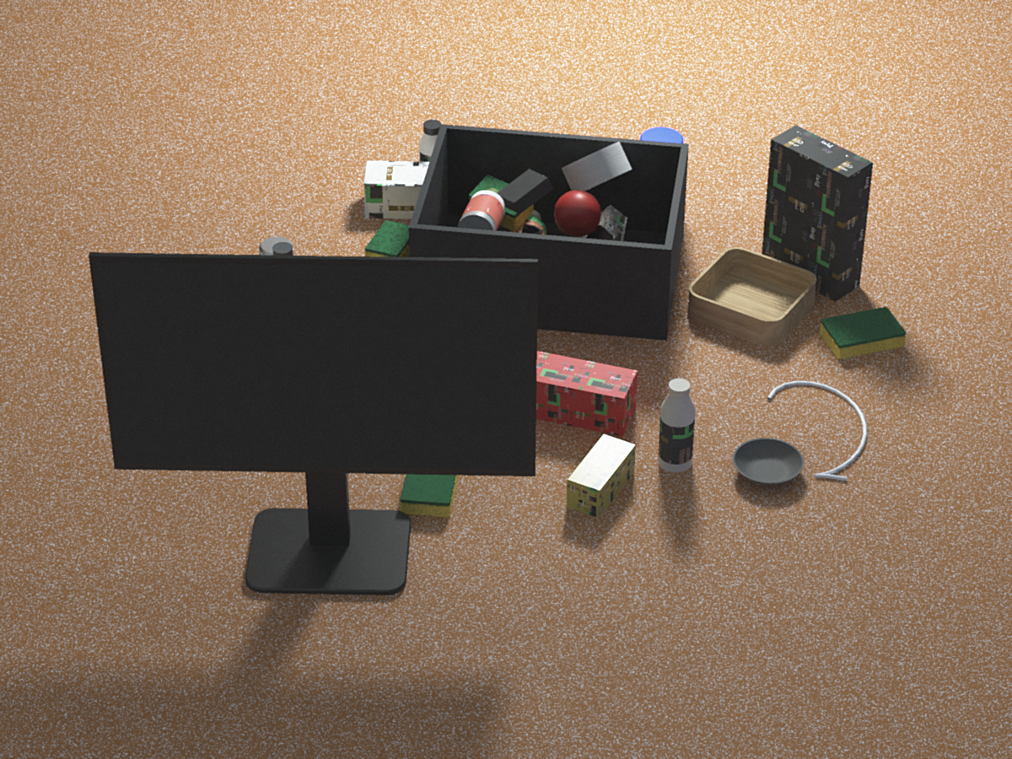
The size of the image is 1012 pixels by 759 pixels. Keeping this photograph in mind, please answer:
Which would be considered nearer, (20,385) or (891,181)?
(20,385)

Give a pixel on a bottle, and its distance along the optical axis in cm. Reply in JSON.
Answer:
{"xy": [483, 211], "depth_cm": 383.1}

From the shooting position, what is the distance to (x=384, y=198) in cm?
407.1

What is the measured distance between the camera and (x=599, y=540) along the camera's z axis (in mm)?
3465

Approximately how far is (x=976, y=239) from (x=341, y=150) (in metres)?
1.081

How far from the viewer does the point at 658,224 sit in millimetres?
4053

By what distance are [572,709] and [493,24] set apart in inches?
69.95

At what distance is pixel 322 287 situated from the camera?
10.363 feet

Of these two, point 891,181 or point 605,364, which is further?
point 891,181

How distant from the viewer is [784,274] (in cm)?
392.4

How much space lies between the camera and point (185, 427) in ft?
10.839

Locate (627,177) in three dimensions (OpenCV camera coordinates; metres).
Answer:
(0.196, -0.325, 4.006)

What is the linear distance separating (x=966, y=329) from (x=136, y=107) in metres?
1.512

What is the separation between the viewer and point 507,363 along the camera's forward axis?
10.586ft

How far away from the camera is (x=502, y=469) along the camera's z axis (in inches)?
131.31

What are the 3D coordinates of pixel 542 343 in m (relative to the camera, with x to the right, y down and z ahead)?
(0.056, -0.055, 3.826)

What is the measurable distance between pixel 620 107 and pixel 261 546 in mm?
1294
